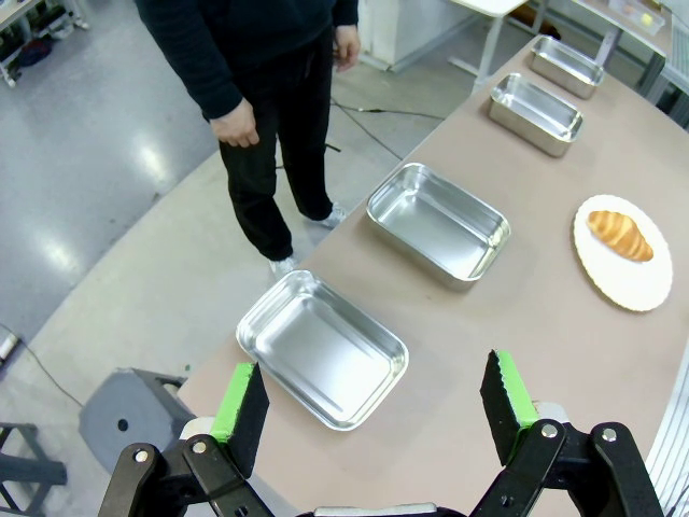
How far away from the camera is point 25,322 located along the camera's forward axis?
4.690 feet

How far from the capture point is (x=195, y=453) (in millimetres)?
87

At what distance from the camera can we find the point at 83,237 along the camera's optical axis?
163.8cm

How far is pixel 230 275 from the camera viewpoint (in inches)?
60.92

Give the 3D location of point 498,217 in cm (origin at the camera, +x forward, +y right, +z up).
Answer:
(52.0, 21.8, 6.7)

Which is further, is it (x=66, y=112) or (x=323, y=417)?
(x=66, y=112)

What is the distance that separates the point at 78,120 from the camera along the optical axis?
2.046 meters

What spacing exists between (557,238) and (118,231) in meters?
1.787

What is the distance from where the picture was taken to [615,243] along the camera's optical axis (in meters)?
0.531

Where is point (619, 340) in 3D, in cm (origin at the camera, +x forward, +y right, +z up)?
(48.6, 42.0, -11.7)

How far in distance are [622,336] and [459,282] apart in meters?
0.294

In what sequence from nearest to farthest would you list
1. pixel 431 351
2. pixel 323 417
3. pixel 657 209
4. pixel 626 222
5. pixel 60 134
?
pixel 323 417 → pixel 431 351 → pixel 626 222 → pixel 657 209 → pixel 60 134

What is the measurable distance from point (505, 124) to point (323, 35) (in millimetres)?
438

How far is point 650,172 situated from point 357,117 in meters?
1.523

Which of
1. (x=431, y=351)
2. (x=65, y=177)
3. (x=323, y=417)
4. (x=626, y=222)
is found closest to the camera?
(x=323, y=417)

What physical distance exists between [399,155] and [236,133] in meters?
1.223

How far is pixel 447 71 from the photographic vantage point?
2127 mm

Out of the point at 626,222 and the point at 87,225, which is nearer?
the point at 626,222

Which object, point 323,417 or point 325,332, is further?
point 325,332

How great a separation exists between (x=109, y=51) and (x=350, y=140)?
2.319 meters

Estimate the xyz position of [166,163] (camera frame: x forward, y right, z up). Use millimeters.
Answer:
(1821, -915, 519)

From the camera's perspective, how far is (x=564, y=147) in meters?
0.611

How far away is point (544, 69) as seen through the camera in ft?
2.455
